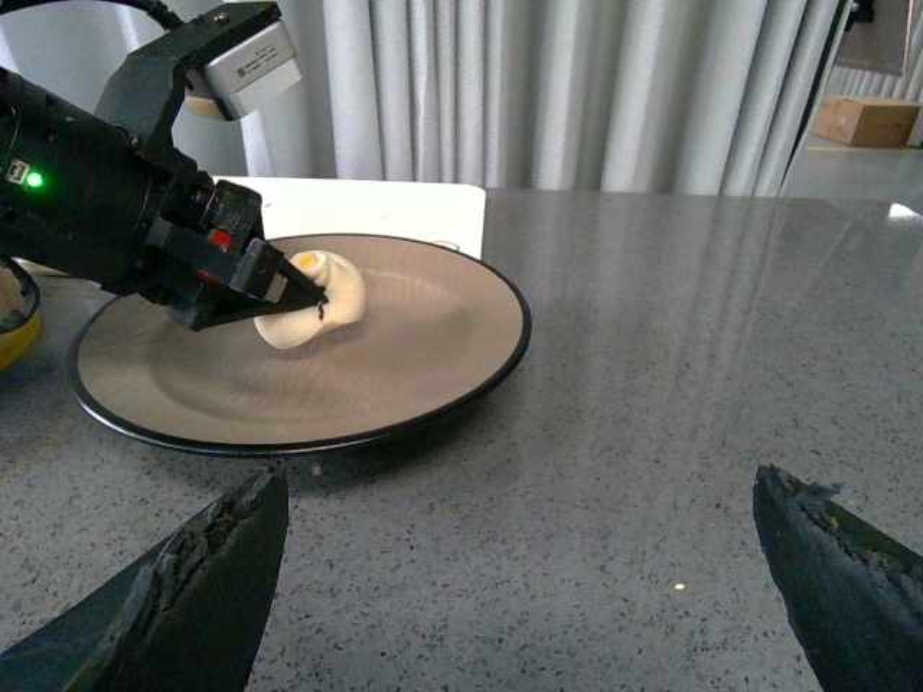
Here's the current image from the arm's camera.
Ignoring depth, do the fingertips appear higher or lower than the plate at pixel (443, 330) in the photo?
lower
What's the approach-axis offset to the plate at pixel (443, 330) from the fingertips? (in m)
0.221 m
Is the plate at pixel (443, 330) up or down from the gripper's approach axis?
down
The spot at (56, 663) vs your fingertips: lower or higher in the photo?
lower
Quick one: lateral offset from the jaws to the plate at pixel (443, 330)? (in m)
left by 0.020 m
